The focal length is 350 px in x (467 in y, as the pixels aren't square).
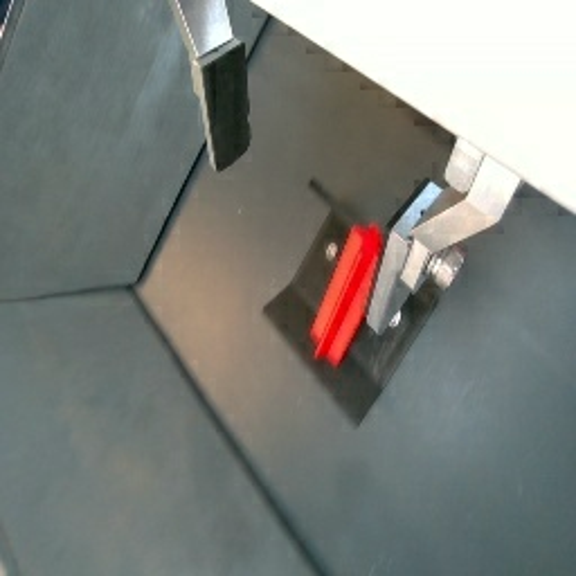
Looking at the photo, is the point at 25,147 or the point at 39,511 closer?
the point at 39,511

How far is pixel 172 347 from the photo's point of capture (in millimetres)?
433

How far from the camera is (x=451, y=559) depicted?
0.980 ft

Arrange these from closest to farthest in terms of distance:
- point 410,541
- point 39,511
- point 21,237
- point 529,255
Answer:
point 529,255 < point 410,541 < point 39,511 < point 21,237

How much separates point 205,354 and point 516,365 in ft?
1.013

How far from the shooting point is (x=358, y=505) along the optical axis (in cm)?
33.3

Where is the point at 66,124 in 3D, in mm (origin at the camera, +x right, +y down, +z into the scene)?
(-239, -136, 386)

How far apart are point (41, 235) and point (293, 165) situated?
30.8 centimetres

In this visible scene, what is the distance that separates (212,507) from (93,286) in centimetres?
25.9

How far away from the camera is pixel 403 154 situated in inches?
12.96

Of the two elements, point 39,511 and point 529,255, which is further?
point 39,511

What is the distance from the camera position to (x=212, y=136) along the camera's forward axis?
0.501 ft

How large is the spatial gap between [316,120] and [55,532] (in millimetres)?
396

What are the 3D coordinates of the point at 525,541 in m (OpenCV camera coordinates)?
(0.194, 0.152, 0.278)

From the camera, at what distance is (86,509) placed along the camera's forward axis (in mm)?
339

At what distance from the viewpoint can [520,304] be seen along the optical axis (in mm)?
286

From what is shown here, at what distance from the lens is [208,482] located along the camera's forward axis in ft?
1.193
